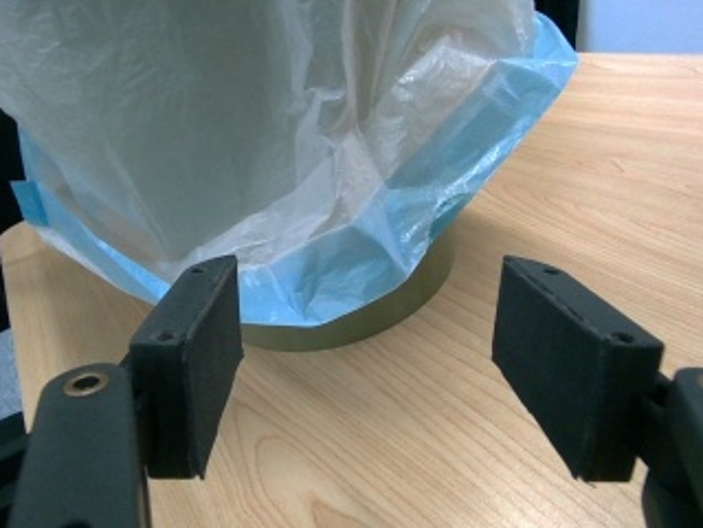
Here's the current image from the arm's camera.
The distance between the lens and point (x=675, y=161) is 317 mm.
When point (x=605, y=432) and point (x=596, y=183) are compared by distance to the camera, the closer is point (x=605, y=432).
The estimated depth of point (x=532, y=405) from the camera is 90 mm.
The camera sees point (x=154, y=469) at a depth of 69 mm.
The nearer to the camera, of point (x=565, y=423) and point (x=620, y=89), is point (x=565, y=423).
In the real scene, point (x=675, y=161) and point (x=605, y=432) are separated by 310 mm, point to point.
